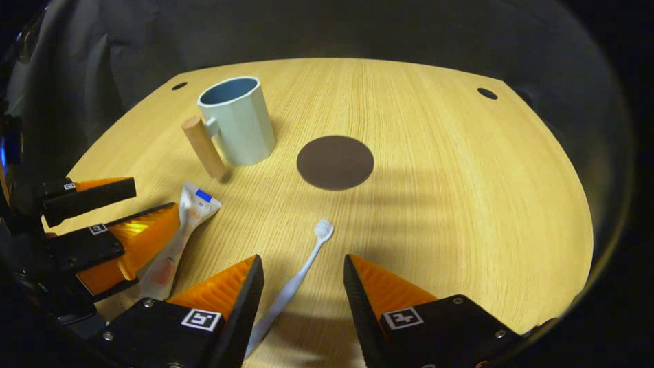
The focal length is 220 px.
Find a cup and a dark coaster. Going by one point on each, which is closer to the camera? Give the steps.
Cup: pixel (236, 118), depth ~ 20.3 cm
Dark coaster: pixel (335, 161), depth ~ 23.6 cm
Compare the depths: 20.3 < 23.6
Answer: cup
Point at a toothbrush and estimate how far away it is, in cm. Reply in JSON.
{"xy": [291, 287], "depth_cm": 14.4}
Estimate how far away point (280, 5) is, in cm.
41.6
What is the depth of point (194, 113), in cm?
38.2
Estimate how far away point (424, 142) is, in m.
0.242
